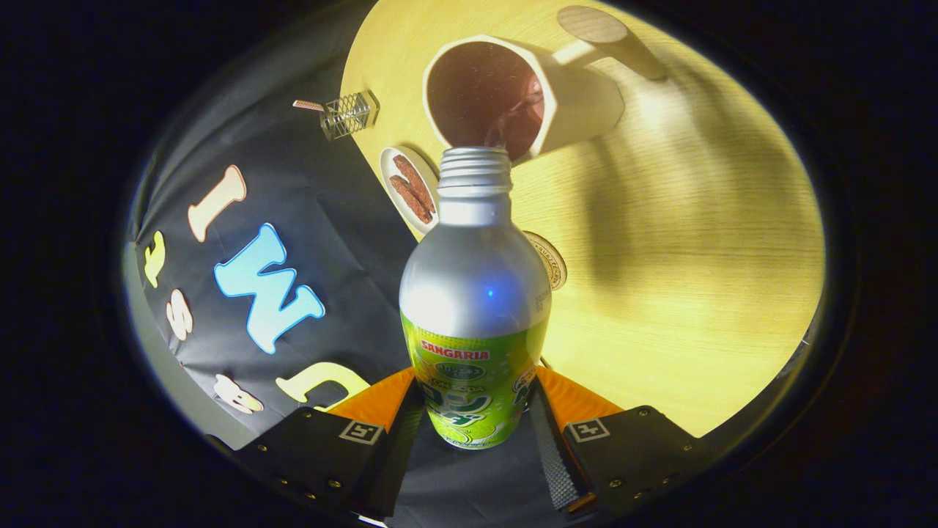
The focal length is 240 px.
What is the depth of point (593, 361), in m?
0.355
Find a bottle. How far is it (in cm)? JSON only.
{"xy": [473, 281], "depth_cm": 7.6}
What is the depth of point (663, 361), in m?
0.227
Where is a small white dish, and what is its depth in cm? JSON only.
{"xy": [396, 151], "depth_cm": 34.1}
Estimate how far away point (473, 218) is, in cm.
8.1
